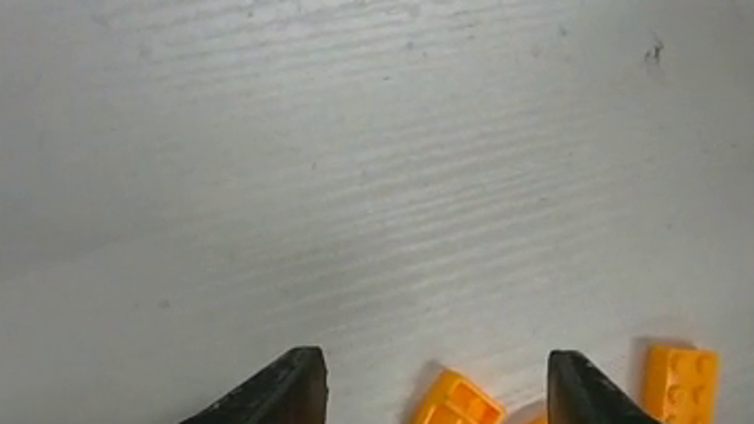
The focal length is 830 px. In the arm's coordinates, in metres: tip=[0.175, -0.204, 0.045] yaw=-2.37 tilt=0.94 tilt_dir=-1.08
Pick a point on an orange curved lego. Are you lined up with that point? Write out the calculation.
Orange curved lego: at (458, 414)
Spot straight below the gripper: (384, 346)
Error right in the picture ≈ 0.016 m
Error up in the picture ≈ -0.017 m
Picture right, in the arm's axes = (cos(yaw), sin(yaw)) = (cos(-2.37), sin(-2.37)) = (-0.717, -0.697)
Picture up, in the arm's axes = (-sin(yaw), cos(yaw)) = (0.697, -0.717)
Move = error right · picture right + error up · picture up = 0.016 · (-0.717, -0.697) + (-0.017) · (0.697, -0.717) = (-0.023, 0.001) m
Goal = tip + move = (0.175, -0.204) + (-0.023, 0.001) = (0.152, -0.203) m
Distance to move = √((-0.023)² + 0.001²) = 0.023 m
Lined up (within 0.02 m)? 0.023 ≥ 0.02, so no
